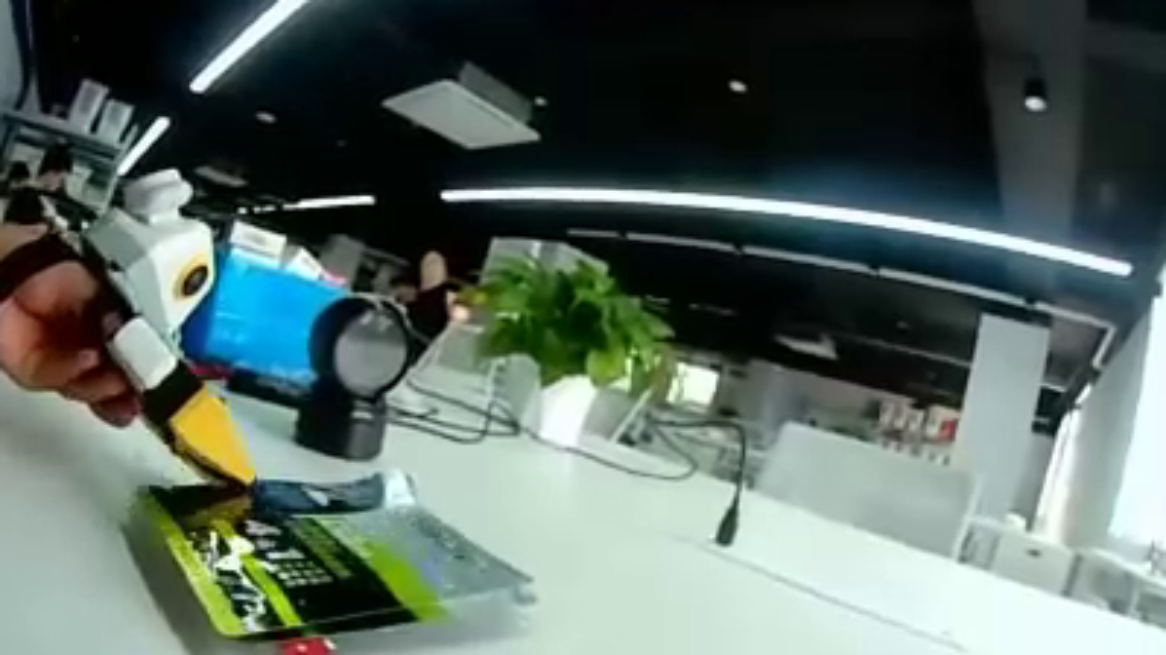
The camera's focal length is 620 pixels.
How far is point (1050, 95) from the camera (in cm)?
205.8
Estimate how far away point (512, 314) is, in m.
0.97
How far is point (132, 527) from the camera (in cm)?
21.6
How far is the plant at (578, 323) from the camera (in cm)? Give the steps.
True size ≈ 30.0 cm
Opposite edges: (493, 318), (668, 329)
Size in pixels = sqrt((668 - 493)^2 + (329 - 318)^2) = 175 px
Distance from the camera = focal length * true size / size in pixels = 620 * 30.0 / 175 = 106.3 cm
